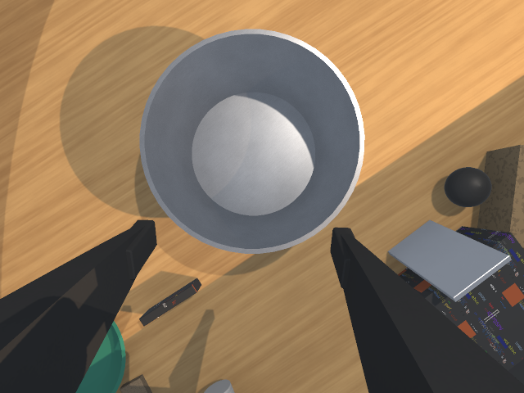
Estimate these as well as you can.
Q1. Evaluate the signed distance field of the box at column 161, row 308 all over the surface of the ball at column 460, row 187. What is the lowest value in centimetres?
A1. 28.4

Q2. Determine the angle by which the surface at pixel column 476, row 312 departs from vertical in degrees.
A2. 90

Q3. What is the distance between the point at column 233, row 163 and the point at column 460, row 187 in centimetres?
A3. 23.8

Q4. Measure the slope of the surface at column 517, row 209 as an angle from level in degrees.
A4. 0

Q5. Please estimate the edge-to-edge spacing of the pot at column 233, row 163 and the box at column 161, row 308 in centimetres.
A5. 6.7

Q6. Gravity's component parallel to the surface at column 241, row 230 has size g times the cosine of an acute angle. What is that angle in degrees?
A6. 17

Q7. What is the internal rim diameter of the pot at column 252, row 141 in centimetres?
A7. 18.7

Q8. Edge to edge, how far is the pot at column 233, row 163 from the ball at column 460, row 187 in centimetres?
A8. 12.4

